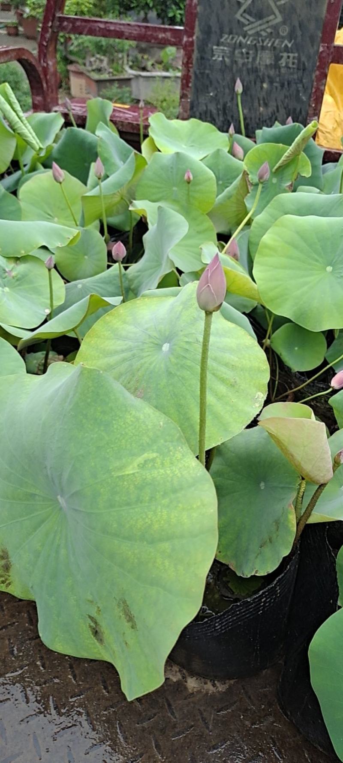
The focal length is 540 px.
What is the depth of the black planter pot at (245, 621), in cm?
87.5
